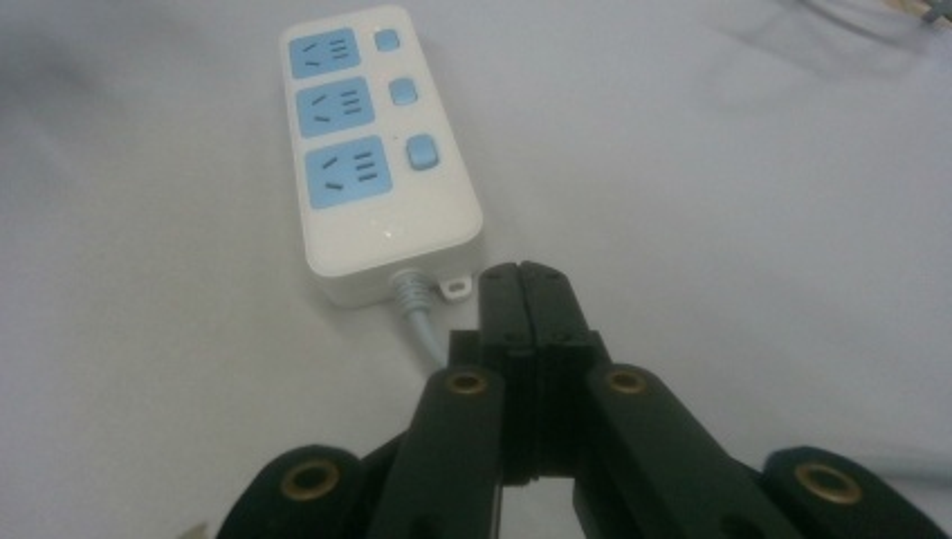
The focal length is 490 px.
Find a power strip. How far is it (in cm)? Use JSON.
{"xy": [391, 214], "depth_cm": 19.5}
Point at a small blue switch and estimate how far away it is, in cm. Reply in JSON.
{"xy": [420, 147], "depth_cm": 21.0}
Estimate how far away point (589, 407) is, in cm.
7.2
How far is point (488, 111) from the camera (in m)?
0.263
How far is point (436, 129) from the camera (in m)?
0.218
